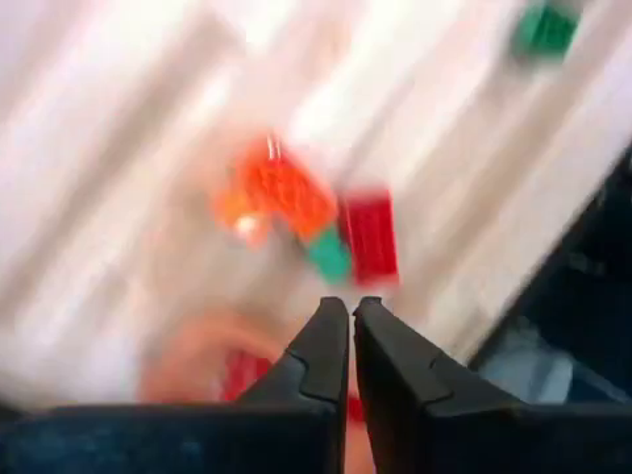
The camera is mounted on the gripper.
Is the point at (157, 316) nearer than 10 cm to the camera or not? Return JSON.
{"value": false}
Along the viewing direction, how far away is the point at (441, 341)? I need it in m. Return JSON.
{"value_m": 0.348}
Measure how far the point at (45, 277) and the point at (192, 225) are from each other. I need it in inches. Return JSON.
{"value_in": 3.8}
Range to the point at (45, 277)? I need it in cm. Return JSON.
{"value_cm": 26.6}
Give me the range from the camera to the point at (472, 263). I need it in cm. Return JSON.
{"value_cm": 33.8}
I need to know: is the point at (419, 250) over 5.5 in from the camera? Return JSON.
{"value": true}
